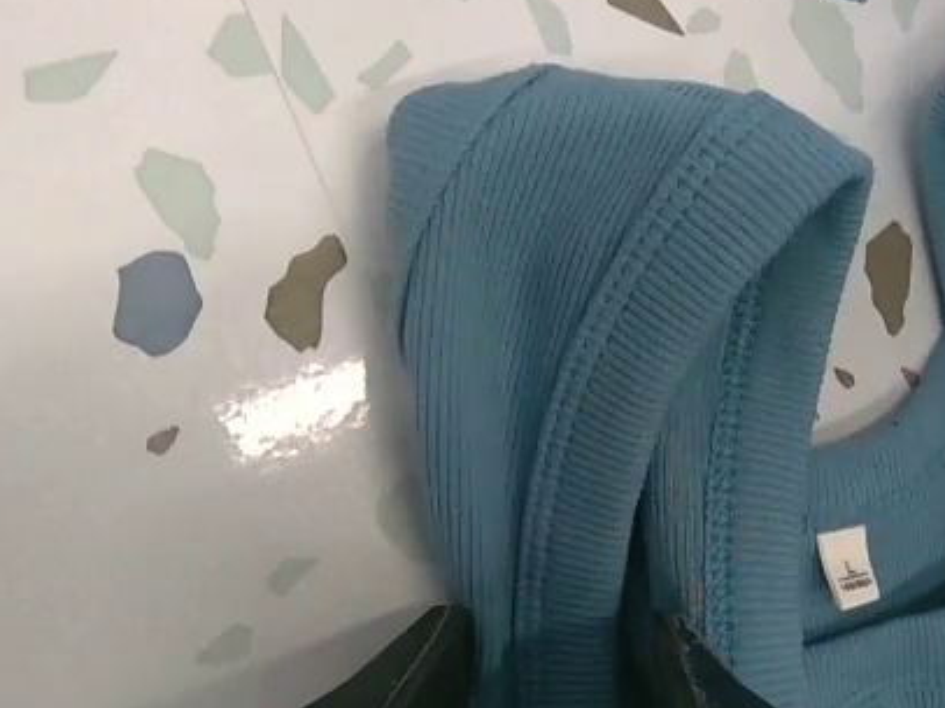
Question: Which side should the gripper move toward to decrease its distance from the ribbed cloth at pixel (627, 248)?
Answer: right

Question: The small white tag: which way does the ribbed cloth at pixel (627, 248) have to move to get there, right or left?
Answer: right

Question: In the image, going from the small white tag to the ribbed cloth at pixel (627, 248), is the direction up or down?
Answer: up

